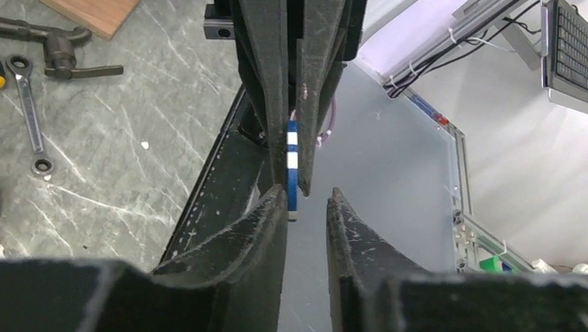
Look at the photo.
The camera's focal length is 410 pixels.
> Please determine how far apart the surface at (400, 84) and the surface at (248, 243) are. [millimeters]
approximately 857 mm
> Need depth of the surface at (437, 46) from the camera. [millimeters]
approximately 815 mm
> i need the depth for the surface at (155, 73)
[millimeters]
approximately 542 mm
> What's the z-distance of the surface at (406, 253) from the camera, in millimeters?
approximately 692 mm
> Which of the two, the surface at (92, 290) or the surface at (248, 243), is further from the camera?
the surface at (248, 243)
